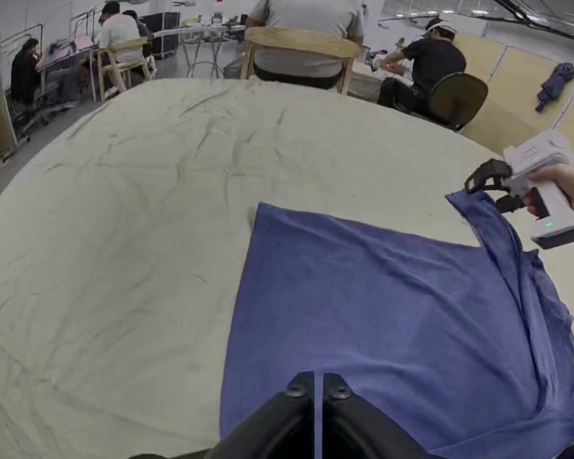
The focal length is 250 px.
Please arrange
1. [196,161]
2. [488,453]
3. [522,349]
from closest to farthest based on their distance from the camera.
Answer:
[488,453]
[522,349]
[196,161]

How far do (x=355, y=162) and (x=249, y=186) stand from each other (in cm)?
21.4

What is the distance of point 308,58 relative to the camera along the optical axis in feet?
3.001

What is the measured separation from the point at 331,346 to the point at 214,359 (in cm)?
10.4

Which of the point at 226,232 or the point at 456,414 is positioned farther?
the point at 226,232

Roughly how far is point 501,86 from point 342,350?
8.682 ft

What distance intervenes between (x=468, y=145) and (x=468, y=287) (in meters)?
0.846

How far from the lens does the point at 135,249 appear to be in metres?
0.253

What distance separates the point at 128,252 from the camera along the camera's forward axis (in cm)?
24.8

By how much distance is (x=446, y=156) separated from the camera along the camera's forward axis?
1.974 feet

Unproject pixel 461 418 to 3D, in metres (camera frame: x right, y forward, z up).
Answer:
(0.163, 0.144, -0.178)

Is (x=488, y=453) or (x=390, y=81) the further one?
(x=390, y=81)

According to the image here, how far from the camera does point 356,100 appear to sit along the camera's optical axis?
2.761 ft

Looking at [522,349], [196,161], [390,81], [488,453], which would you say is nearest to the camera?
[488,453]

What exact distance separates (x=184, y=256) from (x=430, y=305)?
0.281m

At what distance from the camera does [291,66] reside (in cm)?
95.8

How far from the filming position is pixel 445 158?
0.588 m

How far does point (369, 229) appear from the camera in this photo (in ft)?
1.031

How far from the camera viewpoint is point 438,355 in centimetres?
19.5

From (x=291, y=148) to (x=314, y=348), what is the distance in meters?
0.359

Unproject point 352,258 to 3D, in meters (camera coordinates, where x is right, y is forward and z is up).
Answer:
(0.075, 0.275, -0.033)

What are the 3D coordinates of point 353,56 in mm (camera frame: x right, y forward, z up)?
(272, 959, 825)

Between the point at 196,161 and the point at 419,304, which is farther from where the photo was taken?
the point at 196,161
